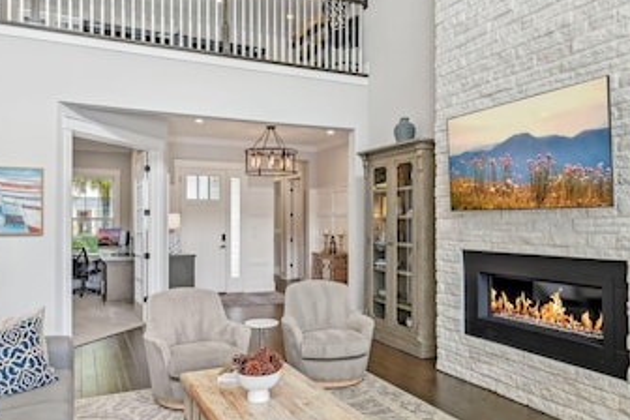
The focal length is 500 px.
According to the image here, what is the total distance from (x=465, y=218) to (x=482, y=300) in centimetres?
75

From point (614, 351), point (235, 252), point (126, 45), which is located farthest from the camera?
point (235, 252)

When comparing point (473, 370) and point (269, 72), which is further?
point (269, 72)

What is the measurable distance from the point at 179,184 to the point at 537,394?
7.21m

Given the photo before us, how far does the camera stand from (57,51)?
4.93 meters

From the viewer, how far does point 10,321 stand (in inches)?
122

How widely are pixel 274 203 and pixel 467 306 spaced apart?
6519 mm

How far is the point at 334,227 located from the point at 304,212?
1054 mm

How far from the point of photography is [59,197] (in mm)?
4954

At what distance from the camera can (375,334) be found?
5.85m

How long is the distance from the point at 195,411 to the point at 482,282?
2.76 metres

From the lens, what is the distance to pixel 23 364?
283 centimetres

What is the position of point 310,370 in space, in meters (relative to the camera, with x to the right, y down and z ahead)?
(-0.04, 1.33, 4.09)

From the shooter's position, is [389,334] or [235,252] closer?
[389,334]

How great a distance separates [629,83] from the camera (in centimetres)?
332

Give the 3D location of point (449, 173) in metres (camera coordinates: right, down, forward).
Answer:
(1.25, -0.34, 4.73)

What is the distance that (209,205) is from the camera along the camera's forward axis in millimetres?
9522

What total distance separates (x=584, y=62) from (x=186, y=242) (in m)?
7.39

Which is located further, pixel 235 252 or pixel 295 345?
pixel 235 252

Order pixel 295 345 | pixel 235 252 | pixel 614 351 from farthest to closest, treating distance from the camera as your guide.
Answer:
pixel 235 252
pixel 295 345
pixel 614 351

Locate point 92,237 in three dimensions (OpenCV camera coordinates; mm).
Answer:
(-4826, 604, 10687)

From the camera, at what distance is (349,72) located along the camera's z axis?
21.0ft

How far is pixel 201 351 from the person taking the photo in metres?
3.77
